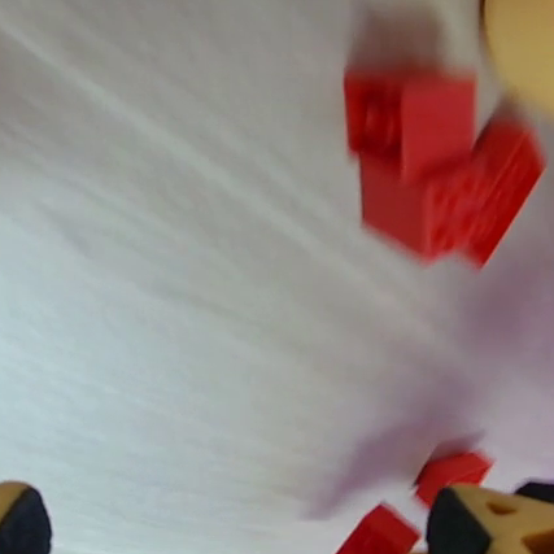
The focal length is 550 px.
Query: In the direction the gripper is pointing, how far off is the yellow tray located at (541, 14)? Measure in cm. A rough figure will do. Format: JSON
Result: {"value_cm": 13}
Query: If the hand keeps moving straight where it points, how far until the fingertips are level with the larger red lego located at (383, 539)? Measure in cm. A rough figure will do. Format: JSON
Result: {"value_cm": 9}
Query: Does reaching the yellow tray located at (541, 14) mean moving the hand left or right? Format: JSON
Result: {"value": "right"}
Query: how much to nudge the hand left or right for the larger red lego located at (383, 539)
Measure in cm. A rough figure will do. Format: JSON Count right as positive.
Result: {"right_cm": 8}
